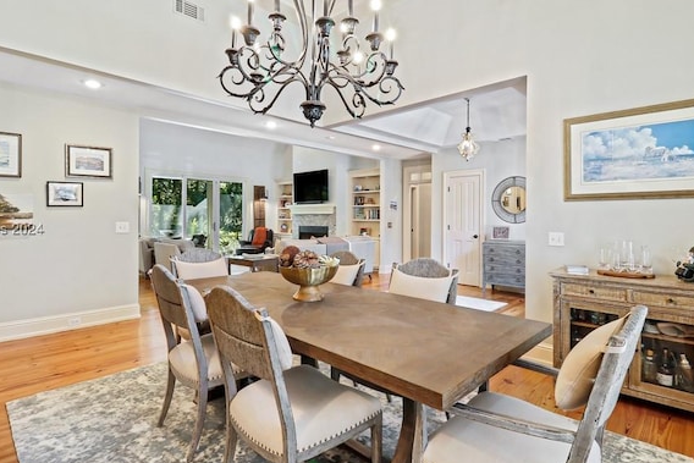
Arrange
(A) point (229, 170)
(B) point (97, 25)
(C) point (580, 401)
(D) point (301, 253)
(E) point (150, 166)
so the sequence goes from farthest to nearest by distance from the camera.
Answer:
(A) point (229, 170) → (E) point (150, 166) → (B) point (97, 25) → (D) point (301, 253) → (C) point (580, 401)

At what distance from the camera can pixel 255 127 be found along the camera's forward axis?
5.24 m

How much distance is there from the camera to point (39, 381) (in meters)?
2.72

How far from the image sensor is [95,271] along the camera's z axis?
4116 mm

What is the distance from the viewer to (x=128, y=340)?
3.63 m

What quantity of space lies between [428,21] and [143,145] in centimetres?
709

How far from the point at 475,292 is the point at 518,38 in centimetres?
406

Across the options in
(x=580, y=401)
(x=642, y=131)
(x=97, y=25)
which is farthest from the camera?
(x=97, y=25)

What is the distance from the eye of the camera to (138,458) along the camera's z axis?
1.85m

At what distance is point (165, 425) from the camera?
214 centimetres

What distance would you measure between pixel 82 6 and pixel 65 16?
0.55 feet

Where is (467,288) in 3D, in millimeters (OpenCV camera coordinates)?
(2099, 1004, 6485)

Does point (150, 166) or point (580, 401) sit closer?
point (580, 401)

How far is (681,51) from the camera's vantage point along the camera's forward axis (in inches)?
97.4

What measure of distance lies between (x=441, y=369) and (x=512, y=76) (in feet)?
9.43

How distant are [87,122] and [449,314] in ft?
14.1

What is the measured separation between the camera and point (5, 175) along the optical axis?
3.53m

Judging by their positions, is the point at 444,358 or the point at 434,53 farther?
the point at 434,53

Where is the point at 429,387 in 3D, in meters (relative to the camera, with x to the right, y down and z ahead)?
(0.23, 0.44, 1.04)

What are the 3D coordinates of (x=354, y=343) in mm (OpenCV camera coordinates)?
(29, 421, 1382)

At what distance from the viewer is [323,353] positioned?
1337 mm

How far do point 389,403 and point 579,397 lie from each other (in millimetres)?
1560

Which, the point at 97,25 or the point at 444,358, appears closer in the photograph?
the point at 444,358
